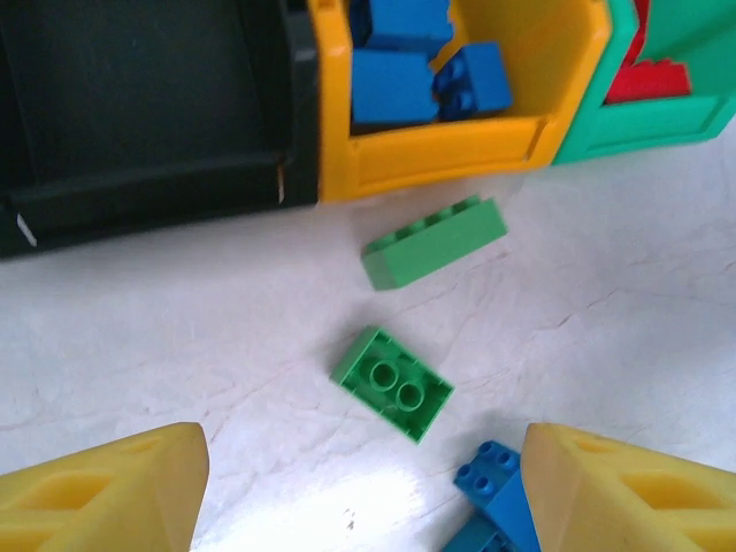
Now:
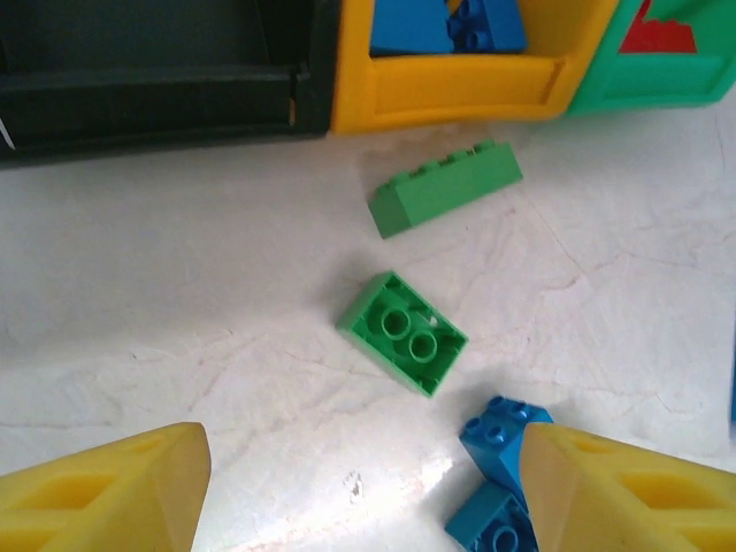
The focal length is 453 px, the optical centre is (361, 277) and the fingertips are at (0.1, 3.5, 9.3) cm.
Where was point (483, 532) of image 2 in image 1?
out of view
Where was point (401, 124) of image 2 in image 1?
[387, 190]
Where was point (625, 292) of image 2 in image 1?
[619, 327]
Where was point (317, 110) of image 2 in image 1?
[304, 188]
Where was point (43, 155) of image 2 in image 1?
[58, 246]
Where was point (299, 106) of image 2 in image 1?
[287, 185]
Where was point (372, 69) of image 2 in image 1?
[353, 149]
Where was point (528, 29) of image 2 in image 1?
[513, 85]
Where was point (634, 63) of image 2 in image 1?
[619, 113]
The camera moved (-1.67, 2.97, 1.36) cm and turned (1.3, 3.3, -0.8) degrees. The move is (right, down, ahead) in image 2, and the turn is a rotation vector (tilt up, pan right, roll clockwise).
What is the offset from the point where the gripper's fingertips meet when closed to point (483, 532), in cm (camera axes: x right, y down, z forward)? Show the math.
Same point in image 1: out of view, so can't triangulate
Depth ≈ 20.1 cm
Right of the camera = (x − centre x) × depth ÷ focal length = (483 − 361) × 20.1 ÷ 453 = 5.4 cm
Down from the camera = (y − centre y) × depth ÷ focal length = (532 − 277) × 20.1 ÷ 453 = 11.3 cm
From the fingertips = (right, down, depth) − fingertips = (5.4, 11.3, 20.1) − (0.1, 3.5, 9.3) = (5.3, 7.8, 10.8) cm
Between the fingers? no
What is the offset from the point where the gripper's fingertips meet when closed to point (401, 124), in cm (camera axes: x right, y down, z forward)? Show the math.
Same point in image 1: (387, 190)
Lens distortion: small
With the camera's turn undone = (387, 190) rotated by (-1.3, -3.3, 0.8) degrees = (362, 201)
Parallax in y = 201 − 124 = 77 px
Pixels from centre = 201 − 277 = -76 px
Depth = (focal length × move down − pixels from centre × move ahead) ÷ parallax = (453 × 2.97 − (-76) × 1.36) ÷ 77 = (1345.41 − (-103.36)) ÷ 77 = 1448.77 ÷ 77 = 18.8 cm
Right of the camera = (x − centre x) × depth ÷ focal length = (401 − 361) × 18.8 ÷ 453 = 1.7 cm
Down from the camera = (y − centre y) × depth ÷ focal length = (124 − 277) × 18.8 ÷ 453 = -6.3 cm
From the fingertips = (right, down, depth) − fingertips = (1.7, -6.3, 18.8) − (0.1, 3.5, 9.3) = (1.6, -9.8, 9.5) cm
Between the fingers? no
